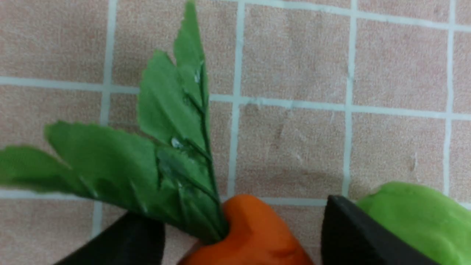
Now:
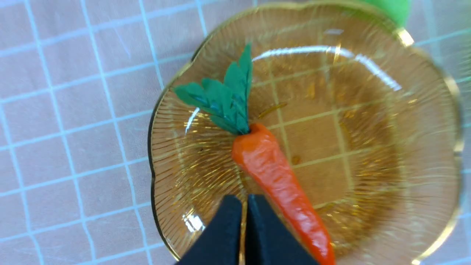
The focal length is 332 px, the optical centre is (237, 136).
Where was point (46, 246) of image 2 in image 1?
out of view
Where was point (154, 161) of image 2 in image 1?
out of view
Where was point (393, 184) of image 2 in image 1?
out of view
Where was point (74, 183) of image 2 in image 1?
out of view
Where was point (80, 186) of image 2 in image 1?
out of view
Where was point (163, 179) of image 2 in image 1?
out of view
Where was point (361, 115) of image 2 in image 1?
out of view
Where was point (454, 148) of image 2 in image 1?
out of view
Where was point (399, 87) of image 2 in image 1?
out of view
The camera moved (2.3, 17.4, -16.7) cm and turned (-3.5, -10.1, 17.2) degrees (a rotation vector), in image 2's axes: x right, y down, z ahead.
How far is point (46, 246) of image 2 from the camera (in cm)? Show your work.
Match in image 1: out of view, so can't triangulate
Estimated depth: about 29.8 cm
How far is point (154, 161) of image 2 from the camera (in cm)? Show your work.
Match in image 1: out of view, so can't triangulate
Estimated depth: about 26.0 cm
